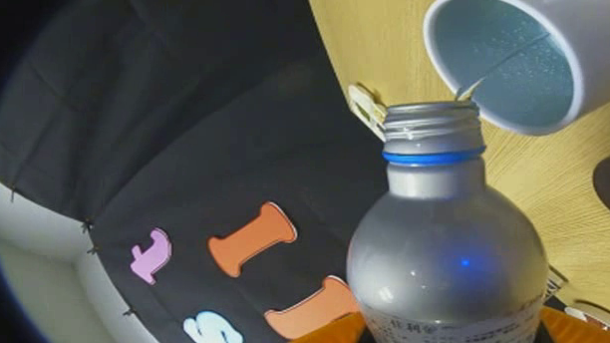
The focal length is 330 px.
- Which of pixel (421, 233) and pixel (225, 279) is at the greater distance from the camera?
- pixel (225, 279)
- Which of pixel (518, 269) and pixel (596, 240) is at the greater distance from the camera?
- pixel (596, 240)
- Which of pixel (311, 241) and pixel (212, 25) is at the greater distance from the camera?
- pixel (311, 241)
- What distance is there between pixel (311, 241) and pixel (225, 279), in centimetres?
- approximately 28.3 cm
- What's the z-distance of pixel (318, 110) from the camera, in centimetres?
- approximately 91.6 cm
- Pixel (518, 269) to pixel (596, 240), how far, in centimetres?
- approximately 26.2 cm
